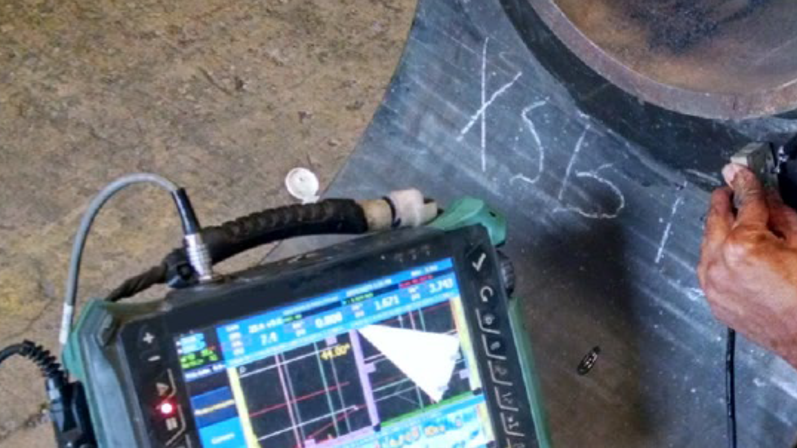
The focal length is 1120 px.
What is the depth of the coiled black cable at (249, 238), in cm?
101.8
